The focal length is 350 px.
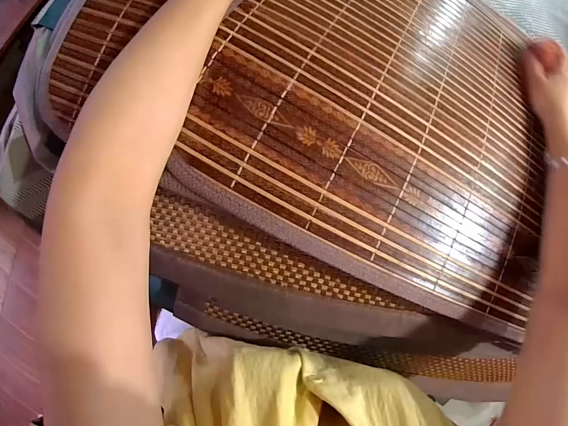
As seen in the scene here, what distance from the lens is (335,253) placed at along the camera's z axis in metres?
0.276

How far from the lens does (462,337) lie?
31.8 cm

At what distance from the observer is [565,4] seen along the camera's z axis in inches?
16.28

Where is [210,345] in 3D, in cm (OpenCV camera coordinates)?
(-8.2, 14.0, 34.2)

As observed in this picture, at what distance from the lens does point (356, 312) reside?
312 millimetres

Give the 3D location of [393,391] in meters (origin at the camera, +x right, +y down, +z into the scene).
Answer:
(0.084, 0.157, 0.259)

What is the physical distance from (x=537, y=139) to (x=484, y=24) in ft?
0.575

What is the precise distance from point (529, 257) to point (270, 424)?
304mm

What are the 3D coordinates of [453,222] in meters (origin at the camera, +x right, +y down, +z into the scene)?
(0.155, 0.011, 0.290)

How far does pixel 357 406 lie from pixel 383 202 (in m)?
0.173

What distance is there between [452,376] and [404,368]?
76 millimetres

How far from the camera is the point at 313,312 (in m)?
0.321

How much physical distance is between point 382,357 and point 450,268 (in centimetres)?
13.5

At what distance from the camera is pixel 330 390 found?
25.4 centimetres

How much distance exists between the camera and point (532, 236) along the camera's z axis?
30.1cm

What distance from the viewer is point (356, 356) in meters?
0.353

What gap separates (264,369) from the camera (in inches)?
10.45
